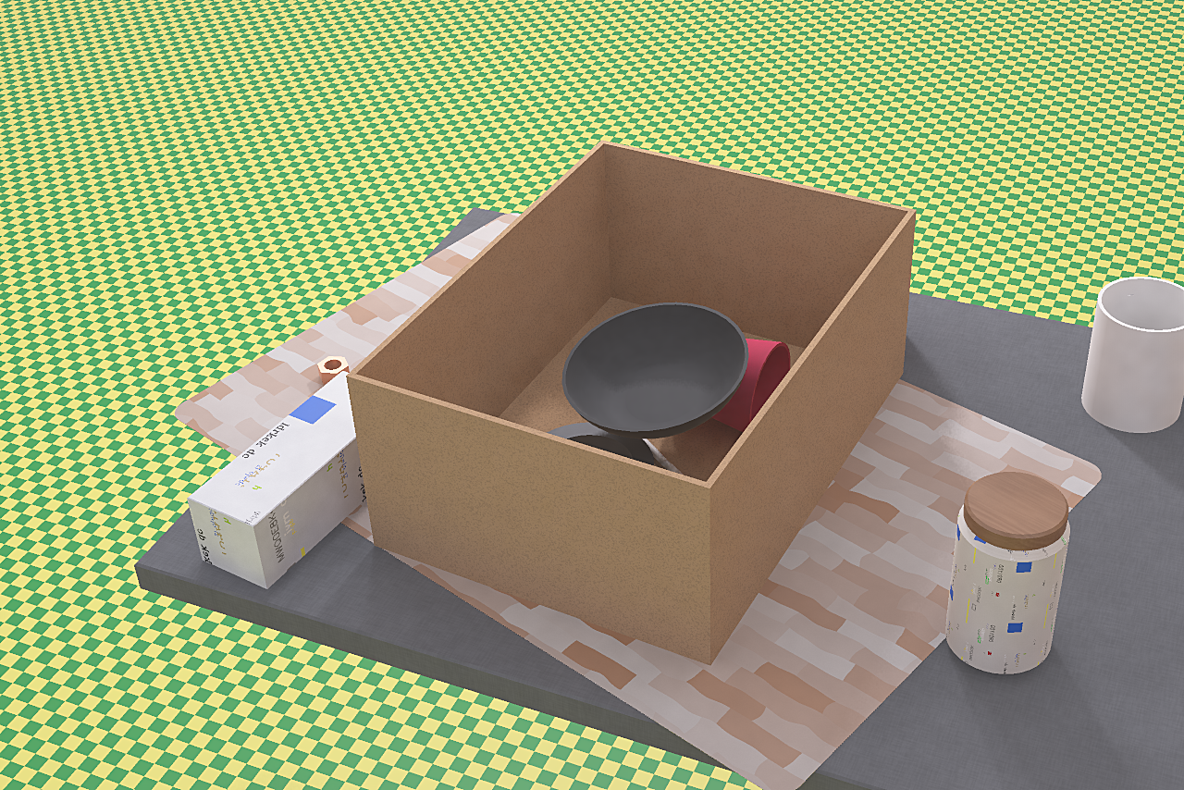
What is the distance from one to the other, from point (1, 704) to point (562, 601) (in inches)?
45.71

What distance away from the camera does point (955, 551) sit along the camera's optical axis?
117.8 cm

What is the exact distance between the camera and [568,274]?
4.992 ft

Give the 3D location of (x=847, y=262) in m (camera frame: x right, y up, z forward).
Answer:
(0.223, 0.116, 1.457)

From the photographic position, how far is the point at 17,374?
2.72 meters

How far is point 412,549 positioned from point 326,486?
0.09 meters

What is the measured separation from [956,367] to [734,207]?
0.25 m

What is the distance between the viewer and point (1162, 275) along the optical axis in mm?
2800

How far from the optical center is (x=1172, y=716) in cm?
116.9

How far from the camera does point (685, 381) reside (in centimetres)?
139.6

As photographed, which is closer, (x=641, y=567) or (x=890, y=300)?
(x=641, y=567)

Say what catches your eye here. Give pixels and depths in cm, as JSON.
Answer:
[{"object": "mug", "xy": [1136, 358], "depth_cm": 137.7}, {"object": "jar", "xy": [1007, 572], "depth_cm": 114.1}]

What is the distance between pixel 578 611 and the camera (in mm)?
1267

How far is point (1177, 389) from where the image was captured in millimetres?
1402

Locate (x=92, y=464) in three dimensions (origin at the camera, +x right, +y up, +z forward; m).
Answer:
(-0.755, -0.105, 2.524)

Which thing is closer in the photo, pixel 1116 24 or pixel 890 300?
pixel 890 300

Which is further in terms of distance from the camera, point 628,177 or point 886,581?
point 628,177

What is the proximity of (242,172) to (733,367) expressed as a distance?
2.06 meters
